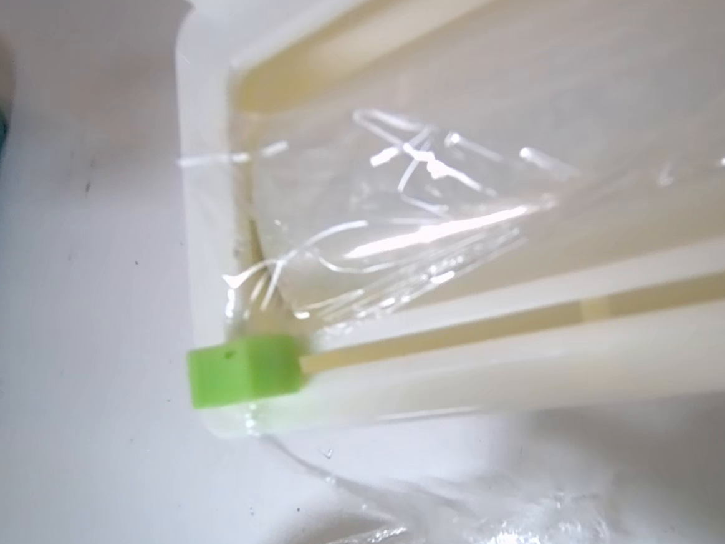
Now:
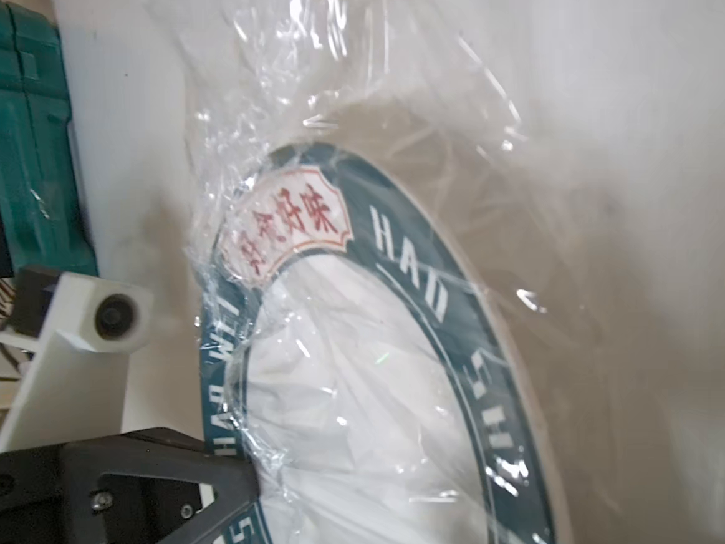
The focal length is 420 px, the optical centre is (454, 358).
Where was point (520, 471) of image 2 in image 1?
out of view
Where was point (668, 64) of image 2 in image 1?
out of view
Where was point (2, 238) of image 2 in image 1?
out of view
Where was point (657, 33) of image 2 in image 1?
out of view
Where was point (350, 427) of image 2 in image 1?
out of view
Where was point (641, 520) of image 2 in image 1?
out of view
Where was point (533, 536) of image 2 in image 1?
out of view
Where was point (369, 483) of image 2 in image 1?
out of view
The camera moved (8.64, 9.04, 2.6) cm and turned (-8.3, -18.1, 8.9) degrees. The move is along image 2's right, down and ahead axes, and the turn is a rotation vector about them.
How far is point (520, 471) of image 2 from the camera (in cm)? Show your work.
Same point in image 1: out of view, so can't triangulate
Estimated depth ≈ 7.2 cm
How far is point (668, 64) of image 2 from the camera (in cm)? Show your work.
Same point in image 1: out of view, so can't triangulate
Estimated depth ≈ 6.1 cm
